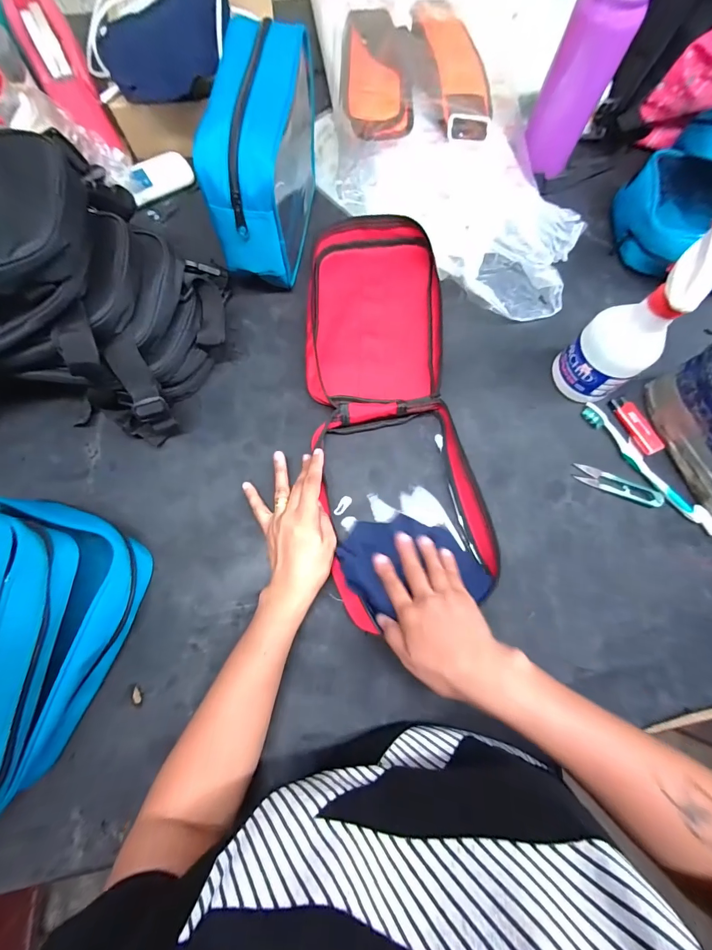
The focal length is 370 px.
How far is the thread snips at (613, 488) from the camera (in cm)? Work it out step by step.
Endpoints: (575, 469), (665, 502)
Actual span ≈ 11.4 cm
Span in the image = √((665 − 575)² + (502 − 469)²) = 96 px
Distance = focal length × actual span ÷ span in the image = 370 × 11.4 ÷ 96 = 43.9 cm
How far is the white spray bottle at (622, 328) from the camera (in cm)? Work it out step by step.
Endpoints: (556, 389), (711, 269)
Actual span ≈ 20.8 cm
Span in the image = √((711 − 556)² + (389 − 269)²) = 196 px
Distance = focal length × actual span ÷ span in the image = 370 × 20.8 ÷ 196 = 39.3 cm
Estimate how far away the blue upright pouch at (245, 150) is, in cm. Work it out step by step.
Endpoints: (252, 17), (252, 275)
Actual span ≈ 31.5 cm
Span in the image = 275 − 17 = 258 px
Distance = focal length × actual span ÷ span in the image = 370 × 31.5 ÷ 258 = 45.2 cm
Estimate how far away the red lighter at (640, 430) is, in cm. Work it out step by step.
Endpoints: (616, 398), (655, 454)
Actual span ≈ 8.4 cm
Span in the image = √((655 − 616)² + (454 − 398)²) = 68 px
Distance = focal length × actual span ÷ span in the image = 370 × 8.4 ÷ 68 = 45.7 cm
